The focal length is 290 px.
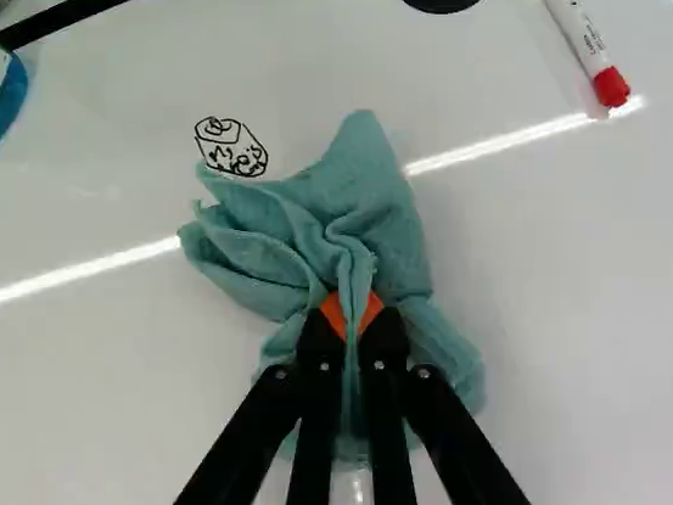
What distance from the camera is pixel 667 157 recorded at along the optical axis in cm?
20.6

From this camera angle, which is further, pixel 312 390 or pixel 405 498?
pixel 312 390

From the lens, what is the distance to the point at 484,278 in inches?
8.20

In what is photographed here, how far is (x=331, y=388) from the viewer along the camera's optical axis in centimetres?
11.6

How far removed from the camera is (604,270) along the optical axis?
199 mm

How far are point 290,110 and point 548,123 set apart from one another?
8.32 inches

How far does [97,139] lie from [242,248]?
0.19m

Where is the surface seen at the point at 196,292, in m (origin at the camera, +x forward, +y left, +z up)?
(0.232, 0.109, -0.032)

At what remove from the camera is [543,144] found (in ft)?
0.72

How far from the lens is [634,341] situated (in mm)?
189

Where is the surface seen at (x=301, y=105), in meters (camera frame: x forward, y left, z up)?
(0.248, 0.030, 0.126)

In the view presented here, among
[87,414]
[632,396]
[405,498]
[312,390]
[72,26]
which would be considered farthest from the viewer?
[72,26]

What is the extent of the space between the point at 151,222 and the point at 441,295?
240 mm

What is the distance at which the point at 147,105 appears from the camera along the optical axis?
26.5 cm

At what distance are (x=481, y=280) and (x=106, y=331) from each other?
0.958ft

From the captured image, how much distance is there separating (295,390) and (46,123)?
34.7cm

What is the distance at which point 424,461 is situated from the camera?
0.633ft

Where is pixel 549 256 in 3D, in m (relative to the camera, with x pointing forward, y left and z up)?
(0.205, -0.157, -0.003)

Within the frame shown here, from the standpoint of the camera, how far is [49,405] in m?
0.23

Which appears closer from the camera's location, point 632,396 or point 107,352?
point 632,396

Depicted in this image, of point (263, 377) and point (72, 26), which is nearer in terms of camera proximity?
point (263, 377)

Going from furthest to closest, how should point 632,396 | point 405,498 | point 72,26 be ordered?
point 72,26 → point 632,396 → point 405,498

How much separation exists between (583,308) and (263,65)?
32.4 cm
